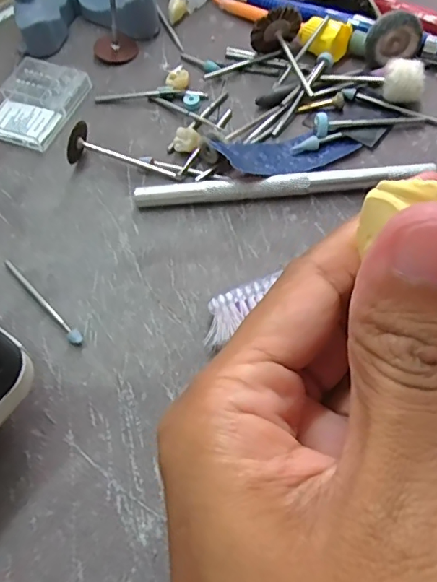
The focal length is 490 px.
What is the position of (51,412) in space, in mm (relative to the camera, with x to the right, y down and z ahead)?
(-53, 39, 157)

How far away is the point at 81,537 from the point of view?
0.140 meters

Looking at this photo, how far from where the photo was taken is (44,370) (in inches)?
6.44

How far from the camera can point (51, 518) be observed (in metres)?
0.143

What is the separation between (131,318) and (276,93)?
11.8 centimetres

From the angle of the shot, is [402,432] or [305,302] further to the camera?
[305,302]

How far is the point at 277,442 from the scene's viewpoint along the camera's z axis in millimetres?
99

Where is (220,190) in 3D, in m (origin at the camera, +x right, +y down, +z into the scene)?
(0.001, -0.039, 0.188)

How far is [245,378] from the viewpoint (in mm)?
105

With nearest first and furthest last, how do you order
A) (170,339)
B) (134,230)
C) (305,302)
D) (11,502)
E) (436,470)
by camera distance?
1. (436,470)
2. (305,302)
3. (11,502)
4. (170,339)
5. (134,230)

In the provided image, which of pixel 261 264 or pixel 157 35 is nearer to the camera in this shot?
pixel 261 264

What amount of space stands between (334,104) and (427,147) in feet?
0.142

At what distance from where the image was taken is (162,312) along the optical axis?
17.2 cm

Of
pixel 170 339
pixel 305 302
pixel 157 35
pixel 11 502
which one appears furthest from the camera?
pixel 157 35

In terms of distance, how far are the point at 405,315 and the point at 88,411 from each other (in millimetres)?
108

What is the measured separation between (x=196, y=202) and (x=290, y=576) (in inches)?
5.47

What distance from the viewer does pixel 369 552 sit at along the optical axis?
0.076 metres

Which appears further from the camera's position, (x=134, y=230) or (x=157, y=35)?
(x=157, y=35)

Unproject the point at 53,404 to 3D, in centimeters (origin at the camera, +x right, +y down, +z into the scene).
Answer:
(-5.3, 3.6, 15.8)

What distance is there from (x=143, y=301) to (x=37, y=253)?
0.153 feet

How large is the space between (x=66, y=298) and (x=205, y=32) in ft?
0.510

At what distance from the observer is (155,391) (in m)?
0.159

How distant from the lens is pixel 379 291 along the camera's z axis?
3.43 inches
